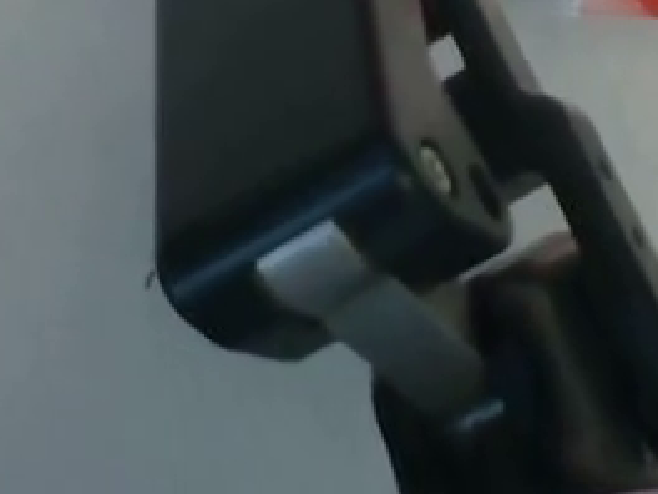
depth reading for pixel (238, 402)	46 centimeters
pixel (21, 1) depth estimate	38 centimeters
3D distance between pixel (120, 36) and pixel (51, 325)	10 centimeters
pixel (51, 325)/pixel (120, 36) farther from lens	pixel (51, 325)
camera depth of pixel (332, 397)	46 centimeters
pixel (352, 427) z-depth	46 centimeters
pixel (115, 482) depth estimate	49 centimeters
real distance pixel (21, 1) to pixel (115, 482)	17 centimeters
